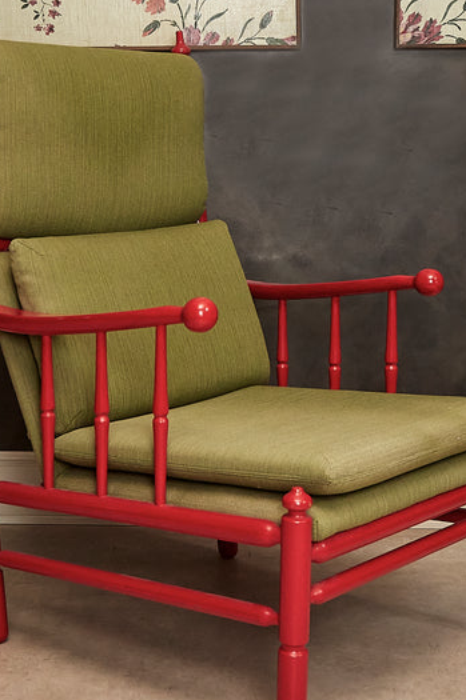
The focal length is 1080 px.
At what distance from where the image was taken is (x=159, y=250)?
2.15 metres

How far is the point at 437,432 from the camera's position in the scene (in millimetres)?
1747

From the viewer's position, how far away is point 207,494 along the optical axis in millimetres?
1652

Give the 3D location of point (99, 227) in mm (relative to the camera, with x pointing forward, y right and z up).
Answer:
(2120, -263, 242)

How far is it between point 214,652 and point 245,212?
3.77 ft

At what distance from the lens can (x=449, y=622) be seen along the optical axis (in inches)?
83.4

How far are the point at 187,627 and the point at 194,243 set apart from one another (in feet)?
2.52

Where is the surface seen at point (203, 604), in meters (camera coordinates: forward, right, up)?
(1.65, -0.04, -0.38)

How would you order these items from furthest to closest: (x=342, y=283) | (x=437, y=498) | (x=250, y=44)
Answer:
(x=250, y=44) → (x=342, y=283) → (x=437, y=498)

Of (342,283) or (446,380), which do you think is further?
(446,380)

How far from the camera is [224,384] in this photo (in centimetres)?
216

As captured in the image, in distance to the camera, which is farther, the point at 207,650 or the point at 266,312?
the point at 266,312

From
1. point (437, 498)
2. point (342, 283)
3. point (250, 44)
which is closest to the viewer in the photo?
point (437, 498)

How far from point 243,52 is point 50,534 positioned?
1298 mm

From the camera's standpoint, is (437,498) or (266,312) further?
(266,312)

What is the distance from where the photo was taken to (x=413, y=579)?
236 centimetres

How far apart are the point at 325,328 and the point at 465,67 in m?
0.73

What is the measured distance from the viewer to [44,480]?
1.86 metres

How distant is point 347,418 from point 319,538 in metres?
0.31

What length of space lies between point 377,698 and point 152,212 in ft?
3.39

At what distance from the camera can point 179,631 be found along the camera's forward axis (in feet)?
6.83

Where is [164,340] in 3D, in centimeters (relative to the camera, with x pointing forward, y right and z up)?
(161, -10, 1)

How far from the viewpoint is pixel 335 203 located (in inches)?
106
